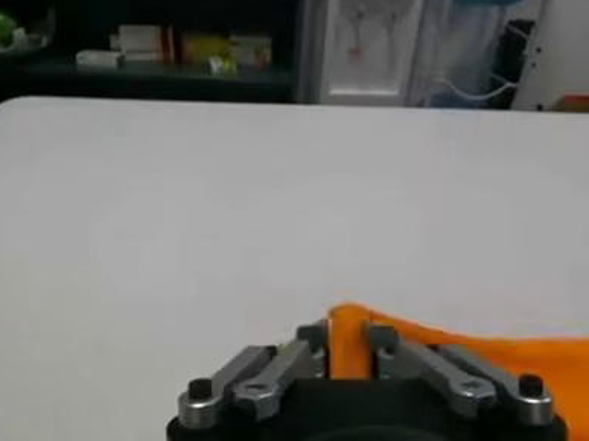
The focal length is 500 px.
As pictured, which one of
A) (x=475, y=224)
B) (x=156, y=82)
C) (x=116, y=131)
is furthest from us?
(x=156, y=82)

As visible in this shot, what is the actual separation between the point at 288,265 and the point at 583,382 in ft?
0.69

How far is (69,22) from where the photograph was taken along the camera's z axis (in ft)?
5.83

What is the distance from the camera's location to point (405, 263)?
0.39m

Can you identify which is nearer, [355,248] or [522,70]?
[355,248]

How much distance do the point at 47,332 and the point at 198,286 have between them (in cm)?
9.7

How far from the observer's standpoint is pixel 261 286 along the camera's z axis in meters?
0.36

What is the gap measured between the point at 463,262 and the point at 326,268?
113 millimetres

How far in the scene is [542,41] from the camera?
1.97 m

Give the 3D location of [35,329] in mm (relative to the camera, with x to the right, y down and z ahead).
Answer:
(-161, 68, 322)

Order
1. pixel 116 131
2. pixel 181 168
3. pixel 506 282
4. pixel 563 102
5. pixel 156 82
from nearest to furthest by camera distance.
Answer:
pixel 506 282, pixel 181 168, pixel 116 131, pixel 156 82, pixel 563 102

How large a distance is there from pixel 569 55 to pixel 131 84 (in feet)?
5.71

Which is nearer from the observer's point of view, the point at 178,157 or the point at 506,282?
the point at 506,282

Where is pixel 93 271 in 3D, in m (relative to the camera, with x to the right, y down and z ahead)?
(-0.144, 0.036, 0.368)

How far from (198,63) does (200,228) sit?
58.04 inches

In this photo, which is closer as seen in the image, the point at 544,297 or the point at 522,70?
the point at 544,297

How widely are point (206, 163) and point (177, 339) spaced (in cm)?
22.8

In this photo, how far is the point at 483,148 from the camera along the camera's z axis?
0.57m

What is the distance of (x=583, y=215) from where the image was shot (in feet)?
1.53

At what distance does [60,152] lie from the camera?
509 mm

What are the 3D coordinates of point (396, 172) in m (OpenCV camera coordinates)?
(0.106, -0.050, 0.514)

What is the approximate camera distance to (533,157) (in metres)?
0.56

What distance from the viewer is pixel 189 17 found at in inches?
70.74
